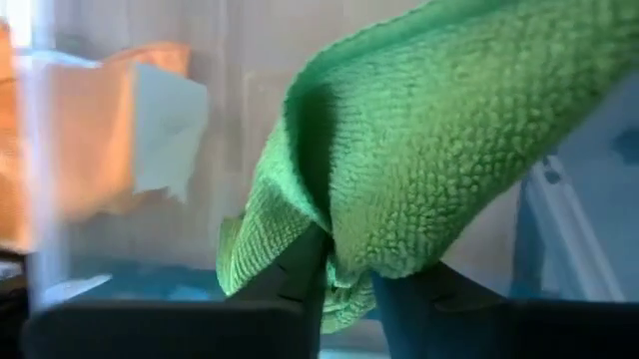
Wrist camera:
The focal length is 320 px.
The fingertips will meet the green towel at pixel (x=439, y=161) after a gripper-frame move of 1.5 centimeters to the right, 3.7 centimeters up and 3.2 centimeters back.
